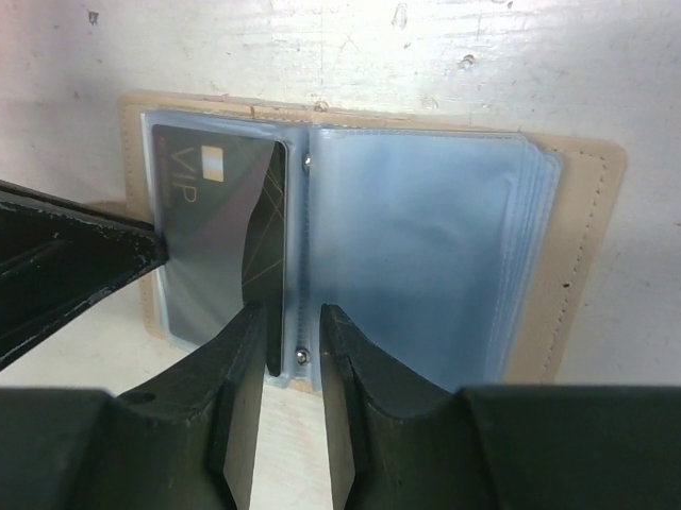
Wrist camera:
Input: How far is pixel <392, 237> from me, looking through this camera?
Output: 14.2 cm
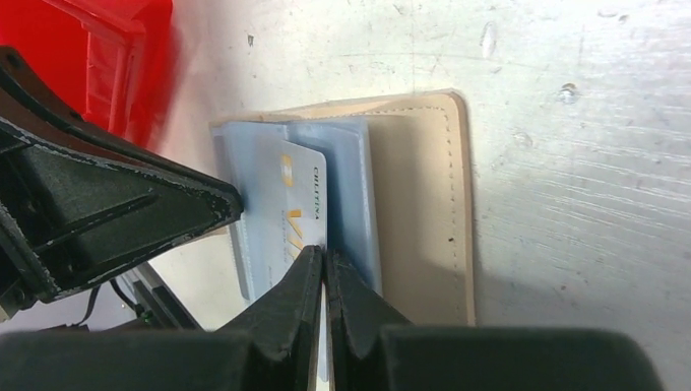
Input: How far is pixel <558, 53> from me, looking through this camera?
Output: 8.7 cm
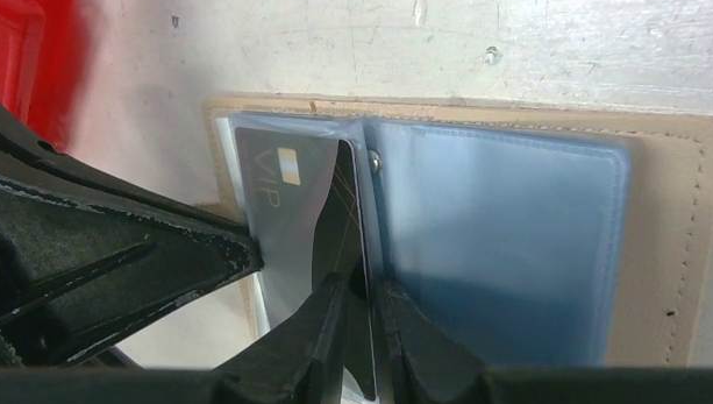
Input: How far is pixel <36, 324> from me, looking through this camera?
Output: 16.4 cm
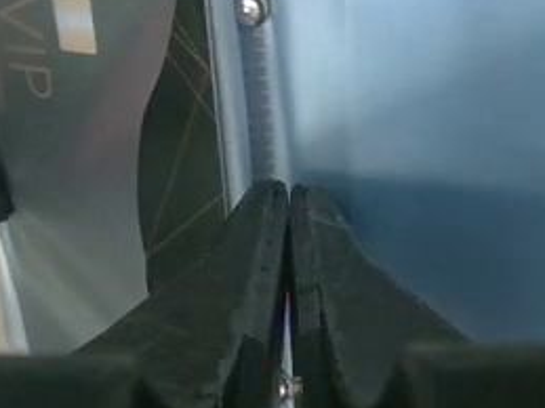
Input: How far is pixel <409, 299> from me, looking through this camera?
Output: 9.6 cm
